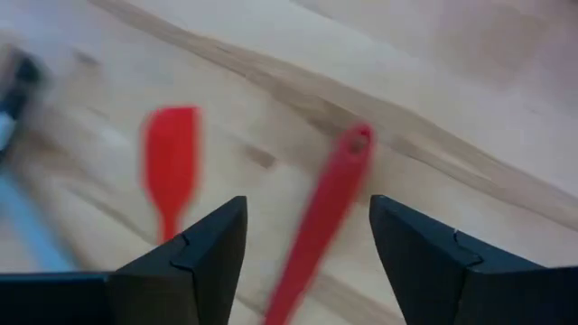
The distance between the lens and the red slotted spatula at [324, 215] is 16.2 centimetres.
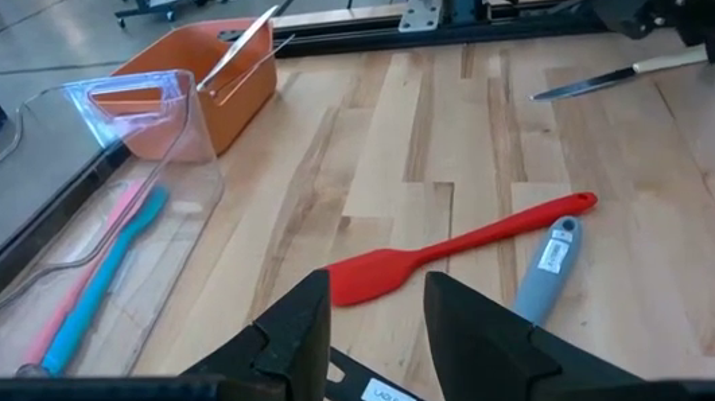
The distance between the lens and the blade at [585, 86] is 44.4 centimetres.
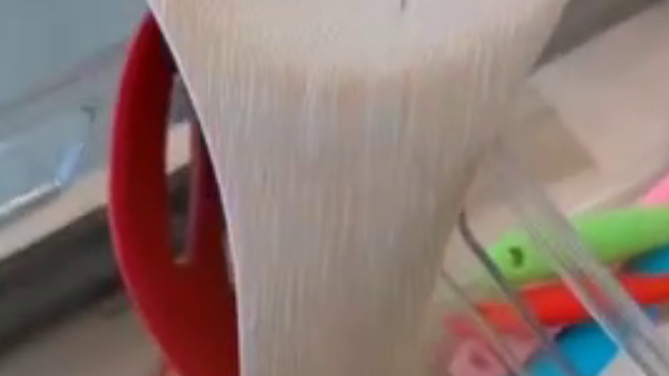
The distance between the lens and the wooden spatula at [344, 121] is 8.1 centimetres.
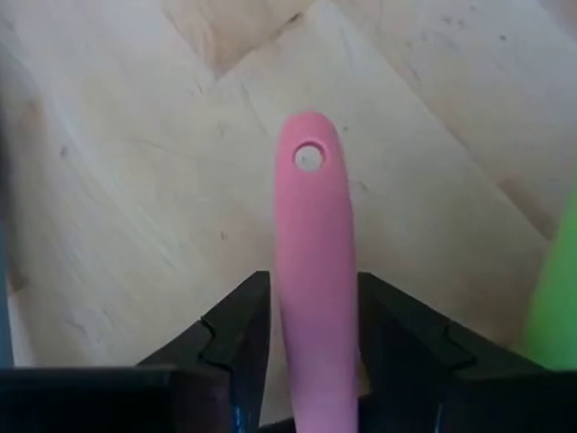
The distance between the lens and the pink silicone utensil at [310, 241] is 9.1 centimetres.
